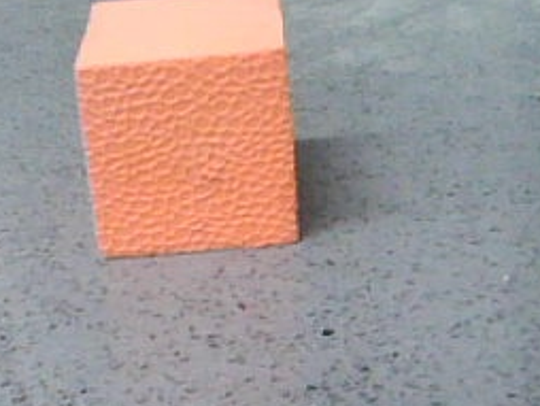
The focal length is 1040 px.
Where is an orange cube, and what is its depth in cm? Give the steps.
Pixel: (183, 75)
Edge pixels: (83, 132), (291, 115)
Apparent size = √((291 - 83)² + (132 - 115)²) = 209 px
Physical size ≈ 5.9 cm
Distance = focal length · physical size / apparent size = 1040 · 5.9 / 209 = 29.4 cm
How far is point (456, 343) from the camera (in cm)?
26.5
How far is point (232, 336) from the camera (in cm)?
27.7
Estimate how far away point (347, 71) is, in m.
0.444
